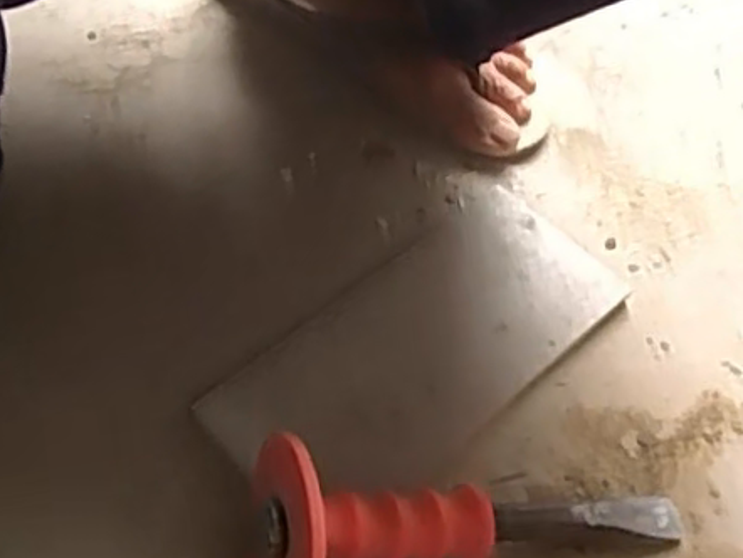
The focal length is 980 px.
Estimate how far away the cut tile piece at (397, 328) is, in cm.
50.5
